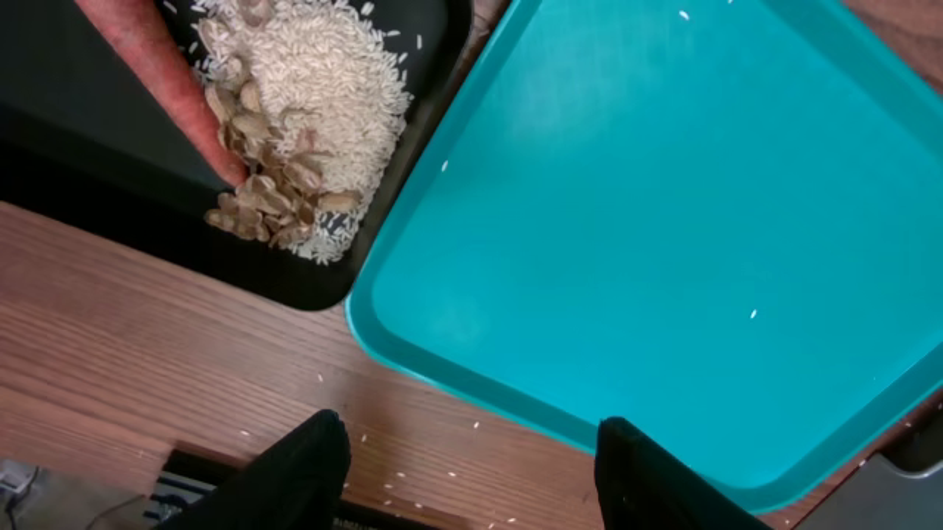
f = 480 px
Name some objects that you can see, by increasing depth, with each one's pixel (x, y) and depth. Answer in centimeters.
carrot: [136, 30], 20.8 cm
pile of white rice: [321, 66], 23.5 cm
black tray: [84, 145], 25.2 cm
blue plastic tray: [713, 227], 29.7 cm

